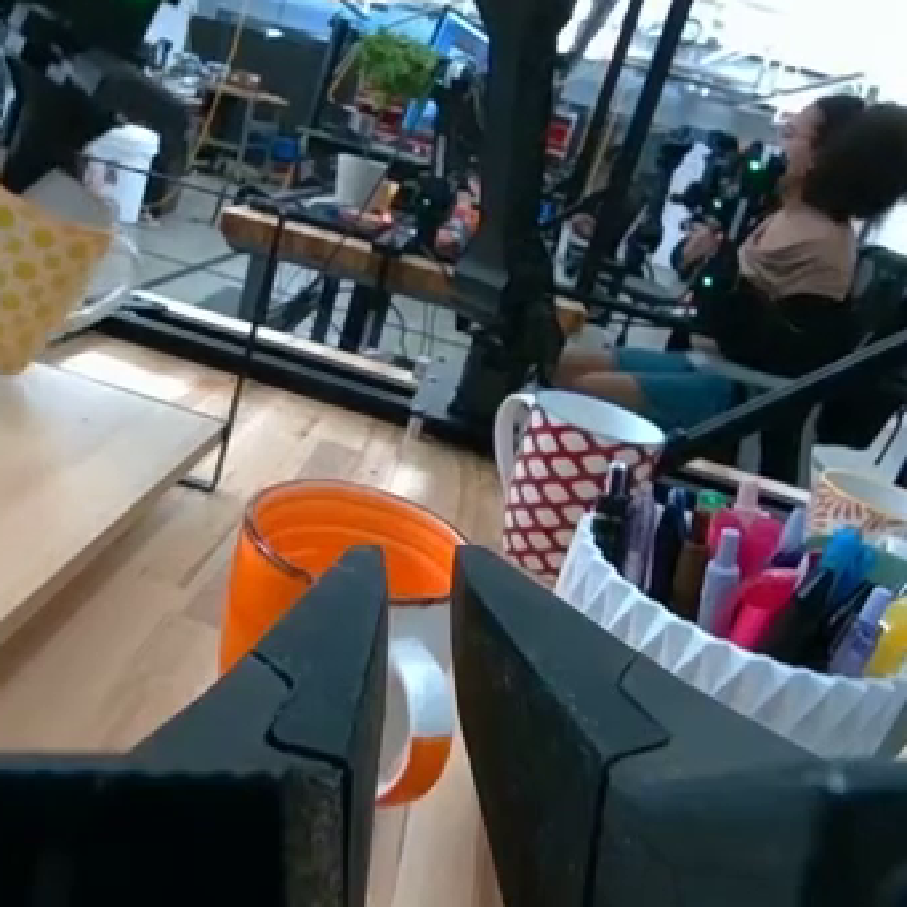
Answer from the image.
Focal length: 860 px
Current distance from fingertips to the mug at (570,432)? (in millimeters) 431 millimetres
